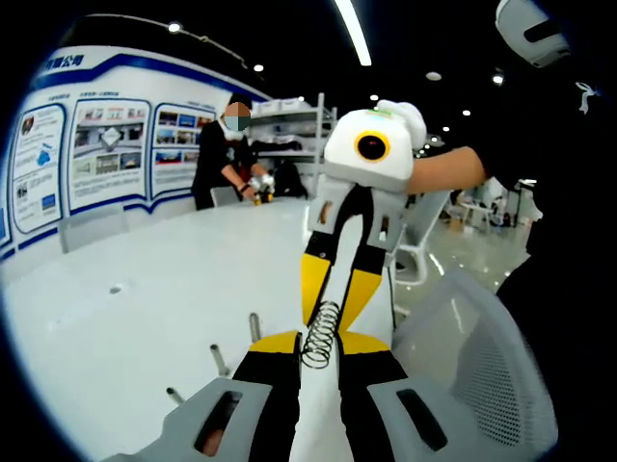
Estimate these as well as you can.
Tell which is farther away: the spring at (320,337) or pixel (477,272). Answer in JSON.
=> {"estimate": "pixel (477,272)"}
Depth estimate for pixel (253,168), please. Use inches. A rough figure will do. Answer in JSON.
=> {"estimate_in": 62}
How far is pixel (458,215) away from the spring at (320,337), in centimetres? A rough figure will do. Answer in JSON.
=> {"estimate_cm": 568}
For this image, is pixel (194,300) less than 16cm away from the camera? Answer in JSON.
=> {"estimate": false}
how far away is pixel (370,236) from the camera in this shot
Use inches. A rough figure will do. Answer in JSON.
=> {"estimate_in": 6}
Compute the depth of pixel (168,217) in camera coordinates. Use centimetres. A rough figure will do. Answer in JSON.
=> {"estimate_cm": 196}
